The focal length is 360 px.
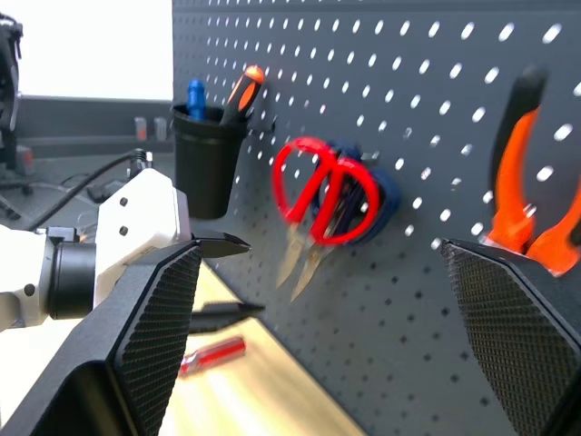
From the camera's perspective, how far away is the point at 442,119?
0.23 meters

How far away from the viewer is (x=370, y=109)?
0.28m

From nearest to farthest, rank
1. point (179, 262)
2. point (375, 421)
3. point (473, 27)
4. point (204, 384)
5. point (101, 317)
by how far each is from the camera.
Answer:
point (101, 317) → point (179, 262) → point (473, 27) → point (375, 421) → point (204, 384)

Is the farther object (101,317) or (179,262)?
(179,262)

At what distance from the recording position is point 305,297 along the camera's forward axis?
1.318 ft

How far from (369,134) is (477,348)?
217 millimetres

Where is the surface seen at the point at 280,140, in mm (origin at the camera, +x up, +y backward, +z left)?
(82, -378, 9)

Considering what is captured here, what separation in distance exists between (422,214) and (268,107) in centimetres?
20.7

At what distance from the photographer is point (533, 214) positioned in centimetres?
20.6

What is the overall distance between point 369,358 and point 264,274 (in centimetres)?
17.8

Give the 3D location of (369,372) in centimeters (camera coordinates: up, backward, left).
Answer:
(-14.8, -34.0, -7.6)

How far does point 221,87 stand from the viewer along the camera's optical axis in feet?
1.48

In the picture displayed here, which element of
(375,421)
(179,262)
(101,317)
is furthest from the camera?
(375,421)

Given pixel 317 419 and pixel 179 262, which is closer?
pixel 179 262

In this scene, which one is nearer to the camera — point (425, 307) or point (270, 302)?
point (425, 307)

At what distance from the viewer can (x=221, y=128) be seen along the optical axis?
339 millimetres

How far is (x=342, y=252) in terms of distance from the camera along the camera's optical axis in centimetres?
33.5

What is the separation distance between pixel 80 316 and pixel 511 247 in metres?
0.26

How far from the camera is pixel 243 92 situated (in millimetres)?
370

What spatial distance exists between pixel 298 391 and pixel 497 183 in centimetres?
32.0

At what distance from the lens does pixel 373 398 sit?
343 mm

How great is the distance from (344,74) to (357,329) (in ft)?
0.75

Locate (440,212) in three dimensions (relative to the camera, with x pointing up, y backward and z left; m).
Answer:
(0.004, -0.248, -0.105)
